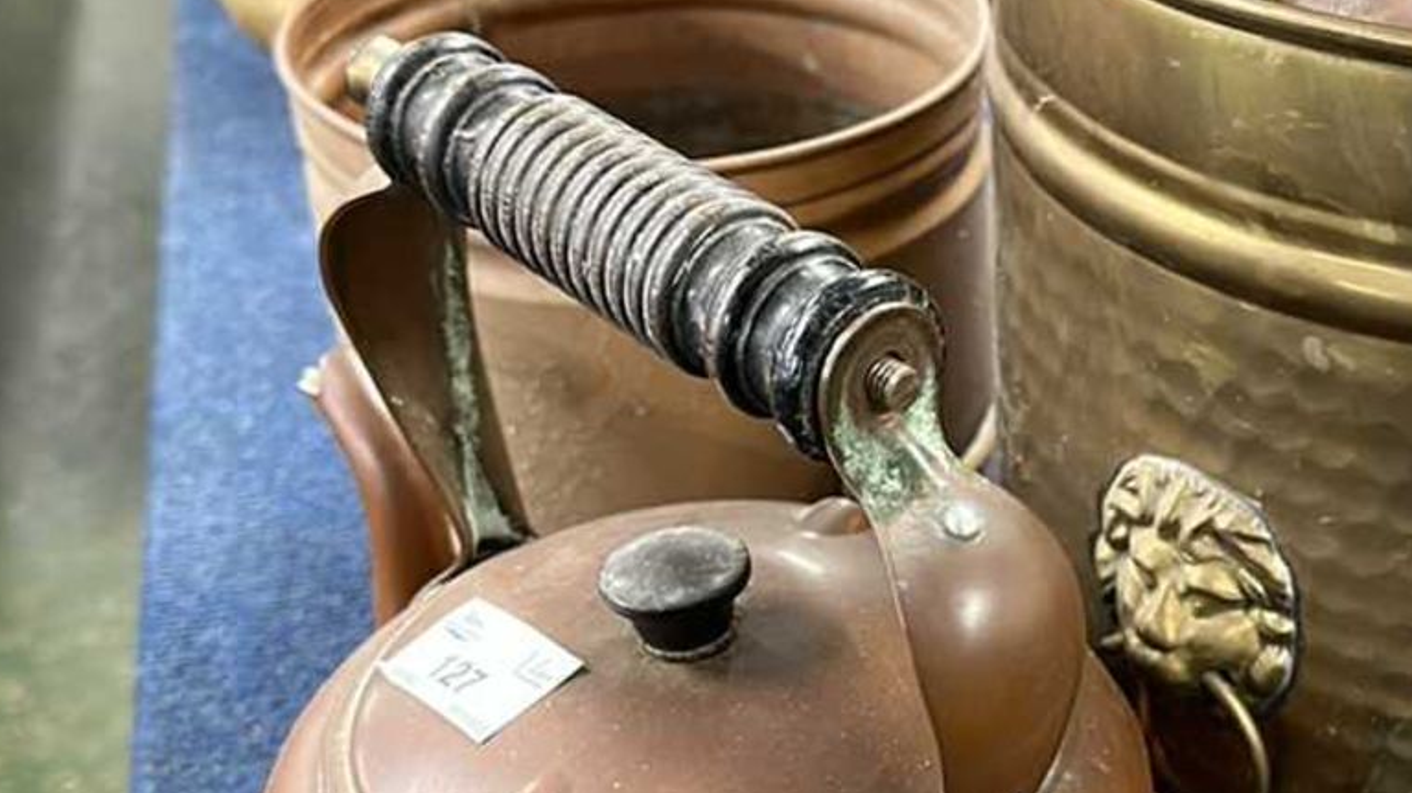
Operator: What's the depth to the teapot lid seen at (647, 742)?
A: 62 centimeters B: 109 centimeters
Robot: A
